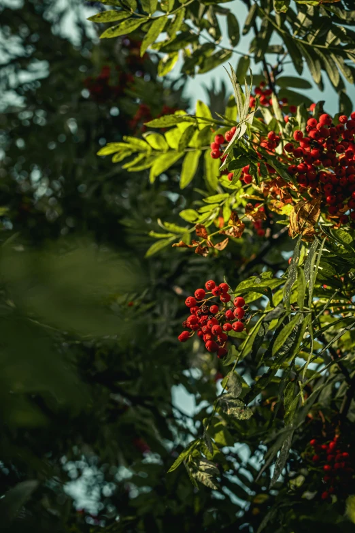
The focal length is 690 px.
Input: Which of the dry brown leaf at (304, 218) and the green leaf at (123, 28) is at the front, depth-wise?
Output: dry brown leaf
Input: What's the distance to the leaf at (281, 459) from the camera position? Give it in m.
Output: 0.536
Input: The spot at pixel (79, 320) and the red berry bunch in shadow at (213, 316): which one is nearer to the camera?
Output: spot at pixel (79, 320)
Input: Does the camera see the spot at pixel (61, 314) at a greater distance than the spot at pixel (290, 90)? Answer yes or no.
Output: No.
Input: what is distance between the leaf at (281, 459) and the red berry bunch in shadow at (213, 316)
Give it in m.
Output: 0.125
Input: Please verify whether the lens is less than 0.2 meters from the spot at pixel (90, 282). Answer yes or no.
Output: No.
